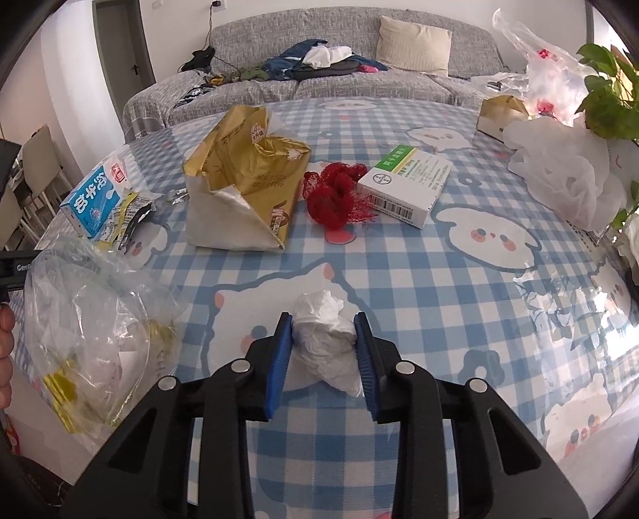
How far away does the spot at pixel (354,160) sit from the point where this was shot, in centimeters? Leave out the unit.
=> 25
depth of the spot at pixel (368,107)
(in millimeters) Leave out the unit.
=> 382
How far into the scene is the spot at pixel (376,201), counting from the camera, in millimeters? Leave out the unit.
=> 186
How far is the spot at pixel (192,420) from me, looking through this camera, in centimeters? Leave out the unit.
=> 6
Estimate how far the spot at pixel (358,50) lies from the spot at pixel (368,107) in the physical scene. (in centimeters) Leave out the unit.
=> 114
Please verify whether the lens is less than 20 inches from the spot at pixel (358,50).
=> nope
